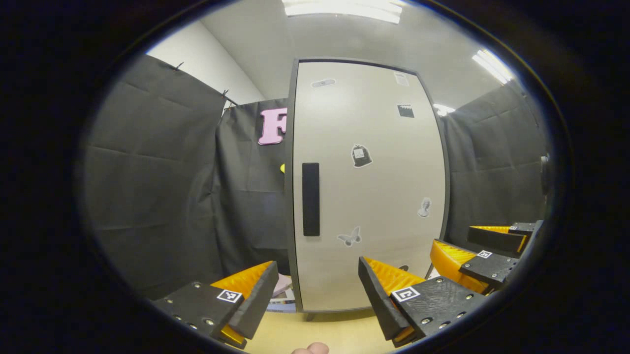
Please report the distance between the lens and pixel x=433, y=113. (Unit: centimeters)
29.3

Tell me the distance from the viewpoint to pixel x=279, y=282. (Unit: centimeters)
52.6

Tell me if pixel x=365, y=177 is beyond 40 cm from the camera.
No

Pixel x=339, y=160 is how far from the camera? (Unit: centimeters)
30.6

